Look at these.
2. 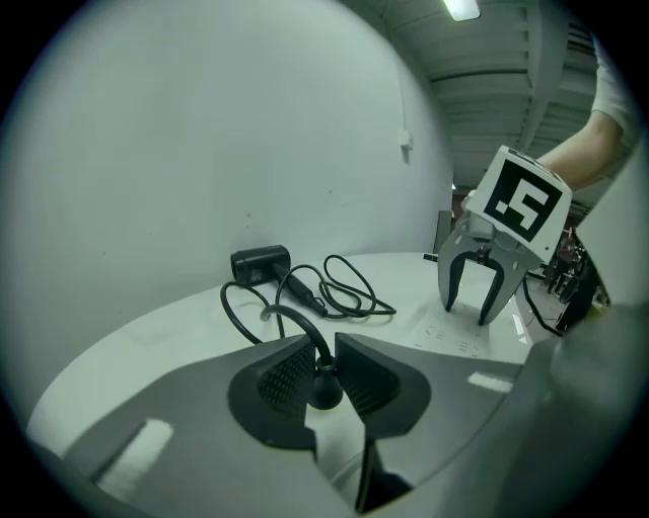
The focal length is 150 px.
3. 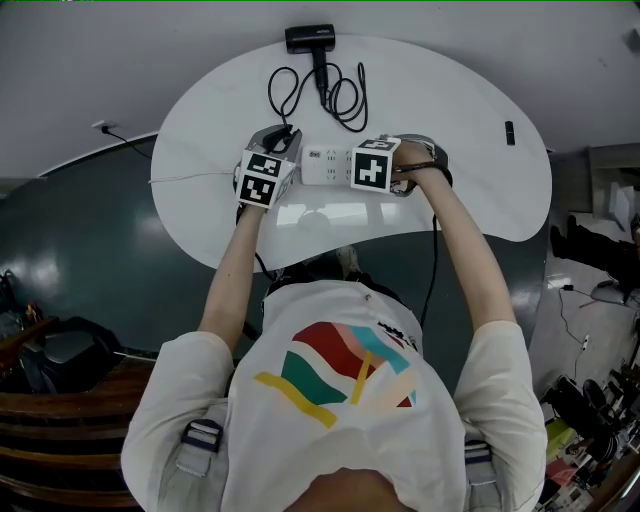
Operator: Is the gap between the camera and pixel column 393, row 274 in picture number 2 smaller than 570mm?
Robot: yes
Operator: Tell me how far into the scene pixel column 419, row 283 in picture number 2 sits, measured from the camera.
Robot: roughly 341mm
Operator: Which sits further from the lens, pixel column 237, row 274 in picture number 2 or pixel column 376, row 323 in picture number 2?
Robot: pixel column 237, row 274 in picture number 2
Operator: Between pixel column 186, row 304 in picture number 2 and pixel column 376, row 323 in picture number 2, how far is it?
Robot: roughly 321mm
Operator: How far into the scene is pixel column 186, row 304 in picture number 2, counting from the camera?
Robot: roughly 209mm
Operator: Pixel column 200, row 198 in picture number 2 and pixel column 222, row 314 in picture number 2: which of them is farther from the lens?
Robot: pixel column 200, row 198 in picture number 2
